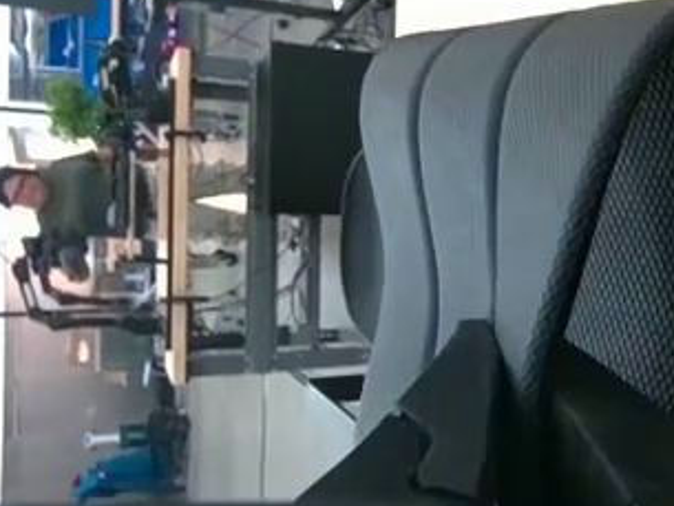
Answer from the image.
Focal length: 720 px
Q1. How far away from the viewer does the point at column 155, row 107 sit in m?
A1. 2.90m

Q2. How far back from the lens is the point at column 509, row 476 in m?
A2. 0.09m

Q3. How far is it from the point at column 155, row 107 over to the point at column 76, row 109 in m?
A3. 0.30m

